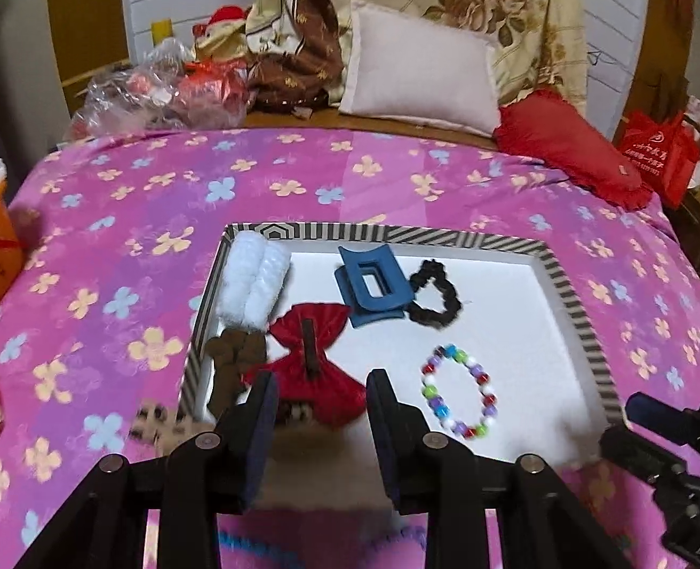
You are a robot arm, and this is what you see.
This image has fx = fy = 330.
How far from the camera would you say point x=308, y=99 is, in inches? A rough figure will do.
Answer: About 26 inches from the camera.
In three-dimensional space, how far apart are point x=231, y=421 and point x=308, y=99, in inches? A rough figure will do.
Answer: Just about 29 inches.
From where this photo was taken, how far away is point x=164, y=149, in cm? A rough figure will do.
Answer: 47 centimeters from the camera.
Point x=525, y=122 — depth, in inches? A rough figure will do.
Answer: 25 inches or so.
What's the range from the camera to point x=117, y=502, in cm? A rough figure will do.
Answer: Approximately 5 centimeters.
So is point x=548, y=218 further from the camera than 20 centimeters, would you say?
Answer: yes
